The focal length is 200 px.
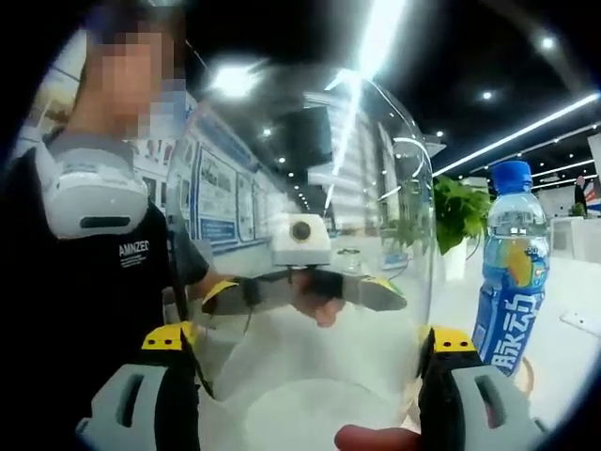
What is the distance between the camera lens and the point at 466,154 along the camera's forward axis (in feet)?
10.29

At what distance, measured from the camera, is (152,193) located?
48.41 inches

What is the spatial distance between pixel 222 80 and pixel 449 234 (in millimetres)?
2647

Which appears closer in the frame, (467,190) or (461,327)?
(461,327)

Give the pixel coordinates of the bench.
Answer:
[563, 348]

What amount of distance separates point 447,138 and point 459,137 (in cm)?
27.9

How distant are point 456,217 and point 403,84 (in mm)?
2565

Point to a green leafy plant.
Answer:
(460, 211)

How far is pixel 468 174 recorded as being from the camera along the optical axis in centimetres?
398.7

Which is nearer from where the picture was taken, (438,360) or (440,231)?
(438,360)

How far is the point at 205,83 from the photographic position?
1696 mm

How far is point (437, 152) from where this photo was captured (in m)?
3.20

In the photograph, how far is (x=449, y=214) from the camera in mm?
426

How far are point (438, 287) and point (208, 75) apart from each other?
281.2 centimetres

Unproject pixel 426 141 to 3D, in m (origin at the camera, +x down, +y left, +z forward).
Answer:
(-1.674, -2.189, 2.954)

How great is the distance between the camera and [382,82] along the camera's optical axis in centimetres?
192.8

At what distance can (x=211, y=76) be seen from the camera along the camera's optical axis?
162.8 cm

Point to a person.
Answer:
[94, 254]

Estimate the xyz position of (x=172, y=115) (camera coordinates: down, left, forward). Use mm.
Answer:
(-1130, 1329, 1340)
